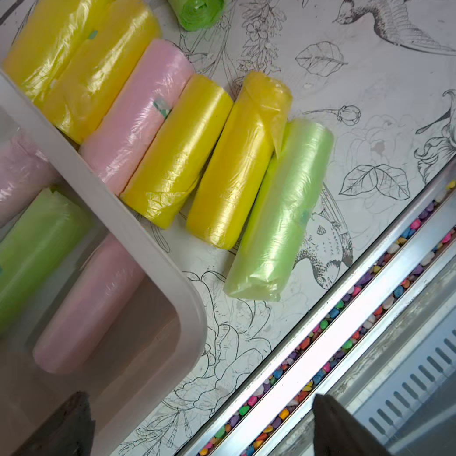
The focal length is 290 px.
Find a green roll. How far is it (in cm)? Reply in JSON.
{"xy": [292, 185], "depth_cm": 24.9}
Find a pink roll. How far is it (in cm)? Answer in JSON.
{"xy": [114, 149], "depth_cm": 25.8}
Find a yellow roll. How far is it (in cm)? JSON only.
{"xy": [254, 131], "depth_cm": 24.9}
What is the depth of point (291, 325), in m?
0.291
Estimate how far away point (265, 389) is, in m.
0.293
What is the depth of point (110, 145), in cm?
25.9
